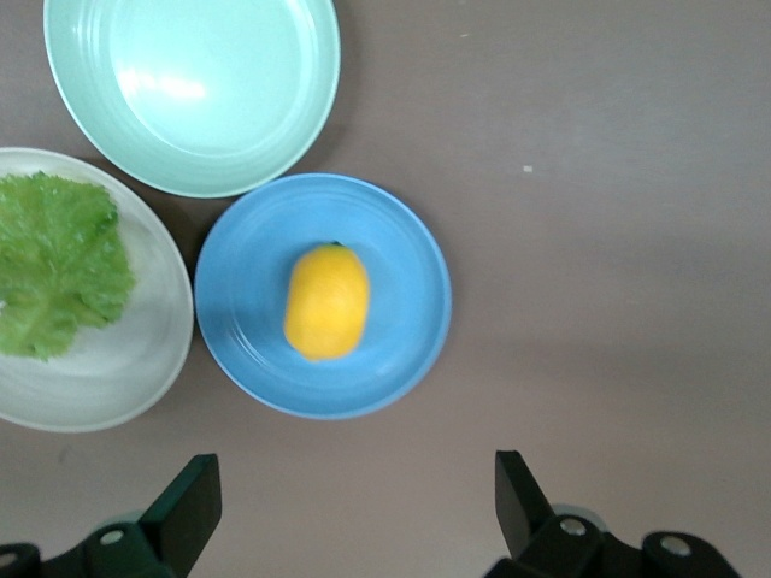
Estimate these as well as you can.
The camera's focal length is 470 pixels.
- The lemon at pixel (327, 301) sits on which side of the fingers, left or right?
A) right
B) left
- B)
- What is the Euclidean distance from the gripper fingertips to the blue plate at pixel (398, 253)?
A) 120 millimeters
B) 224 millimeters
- B)
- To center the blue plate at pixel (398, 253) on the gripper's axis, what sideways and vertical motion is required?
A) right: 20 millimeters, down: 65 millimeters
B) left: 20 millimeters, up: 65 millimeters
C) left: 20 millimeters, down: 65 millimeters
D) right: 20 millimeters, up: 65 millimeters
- D)
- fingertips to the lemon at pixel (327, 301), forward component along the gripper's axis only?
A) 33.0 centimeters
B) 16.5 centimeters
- B)
